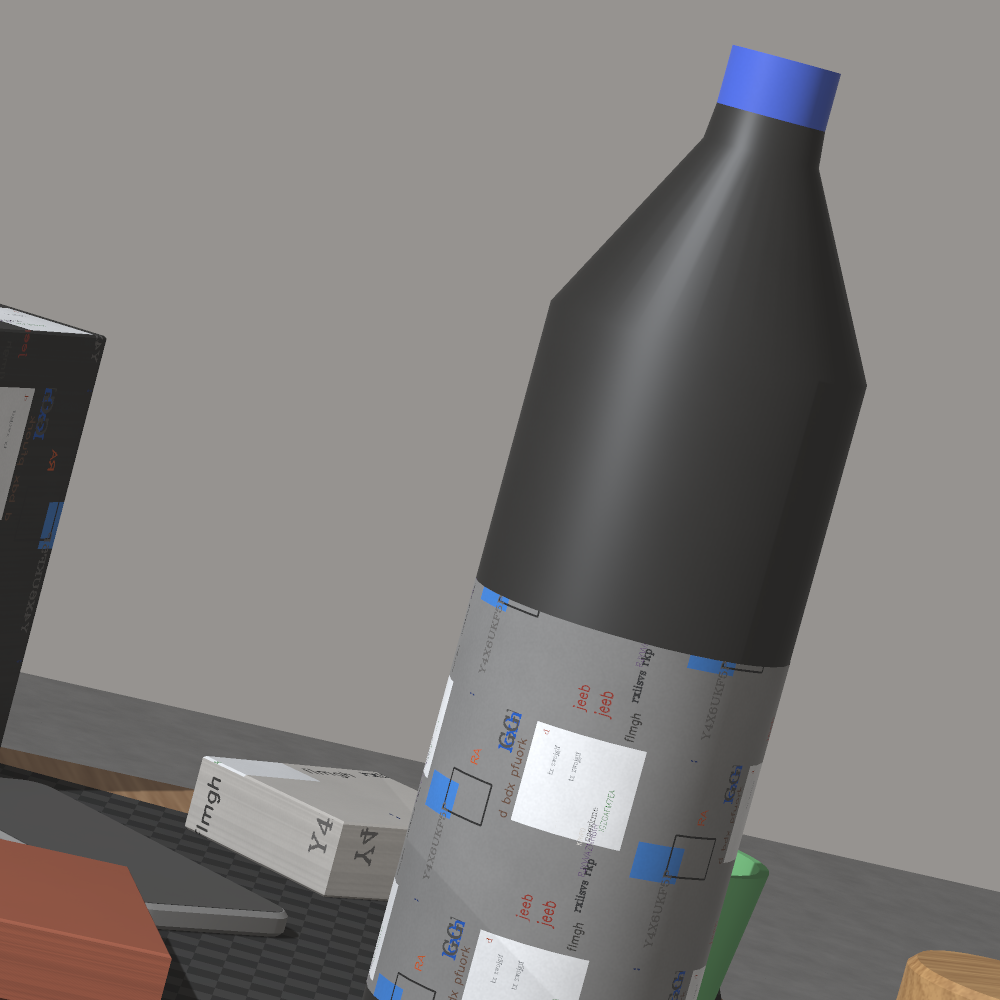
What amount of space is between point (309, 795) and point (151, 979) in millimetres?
282

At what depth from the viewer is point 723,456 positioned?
1159 millimetres

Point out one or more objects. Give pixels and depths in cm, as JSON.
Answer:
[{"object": "bottle", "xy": [640, 582], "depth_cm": 116.2}, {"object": "box", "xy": [306, 822], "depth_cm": 152.2}]

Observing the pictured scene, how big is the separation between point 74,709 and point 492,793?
460.7cm

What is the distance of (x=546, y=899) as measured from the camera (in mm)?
1171

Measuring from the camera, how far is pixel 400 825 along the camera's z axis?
153.1 centimetres

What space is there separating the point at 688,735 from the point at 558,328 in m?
0.11

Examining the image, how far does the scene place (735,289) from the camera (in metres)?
1.16

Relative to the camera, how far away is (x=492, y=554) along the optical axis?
1.19m

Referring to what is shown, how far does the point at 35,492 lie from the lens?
1.53m

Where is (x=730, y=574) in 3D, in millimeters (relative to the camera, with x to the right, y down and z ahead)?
(60, 19, 1165)

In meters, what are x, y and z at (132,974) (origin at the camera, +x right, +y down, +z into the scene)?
(-0.104, 0.134, 1.261)

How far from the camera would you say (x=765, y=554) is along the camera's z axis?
117.0cm

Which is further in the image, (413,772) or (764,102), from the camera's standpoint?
(413,772)

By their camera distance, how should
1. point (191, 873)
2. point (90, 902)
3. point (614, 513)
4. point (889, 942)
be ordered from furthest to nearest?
1. point (889, 942)
2. point (191, 873)
3. point (90, 902)
4. point (614, 513)

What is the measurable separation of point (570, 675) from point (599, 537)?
37mm

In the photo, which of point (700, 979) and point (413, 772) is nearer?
point (700, 979)

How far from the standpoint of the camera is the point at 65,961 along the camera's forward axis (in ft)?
4.12
